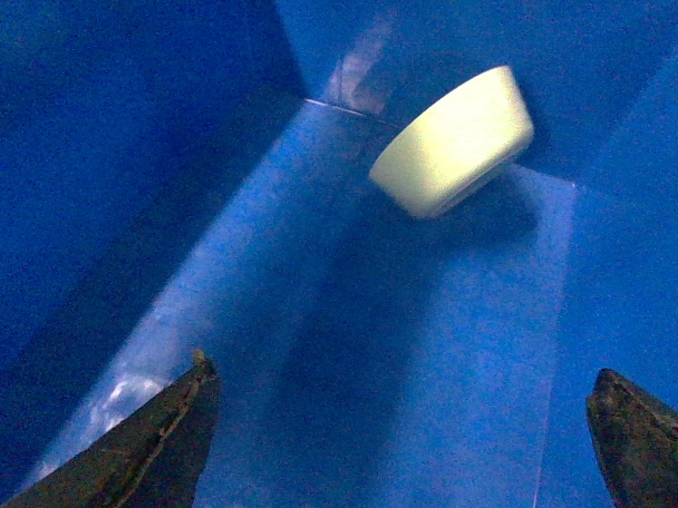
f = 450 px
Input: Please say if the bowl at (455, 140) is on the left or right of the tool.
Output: Relative to the end effector, the bowl at (455, 140) falls on the right.
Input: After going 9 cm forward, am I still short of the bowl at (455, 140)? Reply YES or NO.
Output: YES
